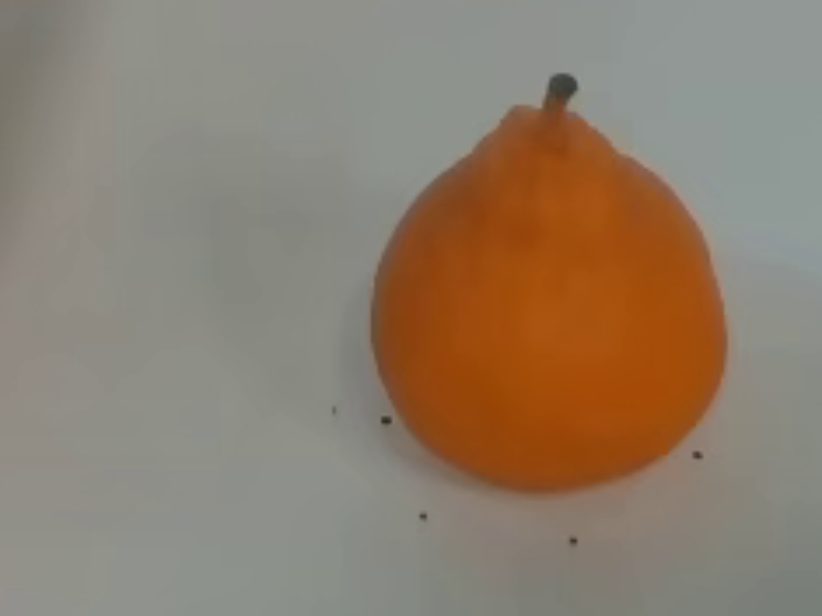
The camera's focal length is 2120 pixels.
To pick up the orange, how wide is it across?
Answer: Something like 8.2 cm.
camera to the orange distance pls
Answer: Depth: 46.1 cm.
